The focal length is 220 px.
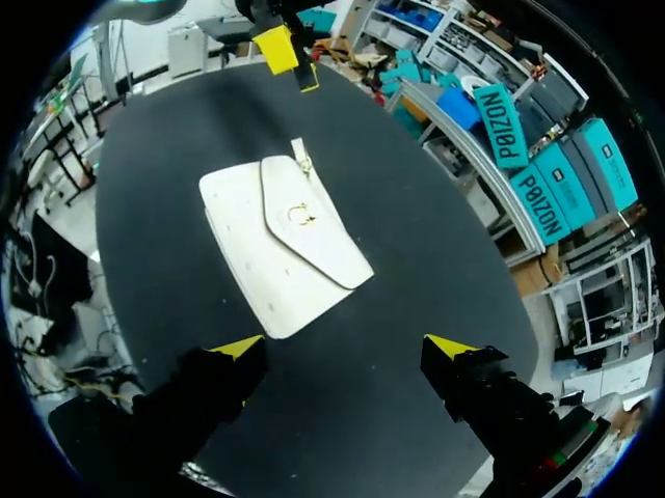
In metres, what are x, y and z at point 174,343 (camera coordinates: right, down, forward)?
(-0.195, 0.099, 0.183)

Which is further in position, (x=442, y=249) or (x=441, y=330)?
(x=442, y=249)

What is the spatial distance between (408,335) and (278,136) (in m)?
0.390

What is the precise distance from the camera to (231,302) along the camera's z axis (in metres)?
0.227

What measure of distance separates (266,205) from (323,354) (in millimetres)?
180

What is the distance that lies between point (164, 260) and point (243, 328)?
136mm

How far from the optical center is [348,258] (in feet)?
0.776

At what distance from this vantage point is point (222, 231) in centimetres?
19.6

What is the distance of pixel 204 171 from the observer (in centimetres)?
26.8

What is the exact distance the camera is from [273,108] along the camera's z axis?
1.196ft

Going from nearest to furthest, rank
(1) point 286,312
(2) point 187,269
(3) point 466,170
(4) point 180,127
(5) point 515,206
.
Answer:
(1) point 286,312
(2) point 187,269
(4) point 180,127
(5) point 515,206
(3) point 466,170

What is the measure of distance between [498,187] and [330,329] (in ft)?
2.921

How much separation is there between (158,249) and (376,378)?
0.329 m

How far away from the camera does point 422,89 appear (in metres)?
0.760

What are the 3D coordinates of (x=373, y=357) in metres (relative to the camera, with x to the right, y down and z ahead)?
(0.038, 0.127, 0.261)

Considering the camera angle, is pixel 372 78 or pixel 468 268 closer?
pixel 468 268

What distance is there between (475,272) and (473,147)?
25.58 inches

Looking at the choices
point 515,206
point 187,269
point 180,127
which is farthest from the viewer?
point 515,206

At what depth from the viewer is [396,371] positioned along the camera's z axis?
0.263 metres

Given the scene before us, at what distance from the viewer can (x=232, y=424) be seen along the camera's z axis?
0.566 feet

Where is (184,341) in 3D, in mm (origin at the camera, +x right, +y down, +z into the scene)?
(-182, 95, 189)

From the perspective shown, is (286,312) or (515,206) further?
(515,206)

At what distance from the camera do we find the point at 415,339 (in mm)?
289
